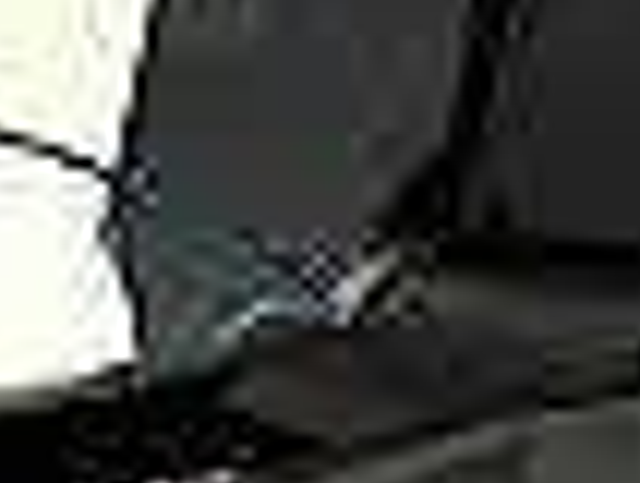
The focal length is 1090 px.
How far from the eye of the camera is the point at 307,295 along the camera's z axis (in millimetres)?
554

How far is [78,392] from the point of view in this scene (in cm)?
31.5

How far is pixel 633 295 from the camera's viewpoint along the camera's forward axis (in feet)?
1.253

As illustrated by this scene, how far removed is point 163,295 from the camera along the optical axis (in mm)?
639

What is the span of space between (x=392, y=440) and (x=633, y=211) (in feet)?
0.825

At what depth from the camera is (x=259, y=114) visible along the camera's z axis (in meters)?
0.607

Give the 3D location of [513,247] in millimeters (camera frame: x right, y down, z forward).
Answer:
(92, 4, 523)

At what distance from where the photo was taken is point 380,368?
0.381 metres

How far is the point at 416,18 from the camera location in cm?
54.5

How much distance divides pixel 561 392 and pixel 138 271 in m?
0.337

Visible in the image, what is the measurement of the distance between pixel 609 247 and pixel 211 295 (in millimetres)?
224

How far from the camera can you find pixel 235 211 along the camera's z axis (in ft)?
1.996

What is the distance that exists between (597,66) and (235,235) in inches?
8.32

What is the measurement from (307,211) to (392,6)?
0.113 metres

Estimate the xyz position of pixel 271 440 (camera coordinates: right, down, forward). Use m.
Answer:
(-0.012, 0.059, 0.346)

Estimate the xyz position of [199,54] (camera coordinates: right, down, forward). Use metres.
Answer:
(-0.066, -0.106, 0.641)

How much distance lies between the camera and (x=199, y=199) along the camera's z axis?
2.060 feet
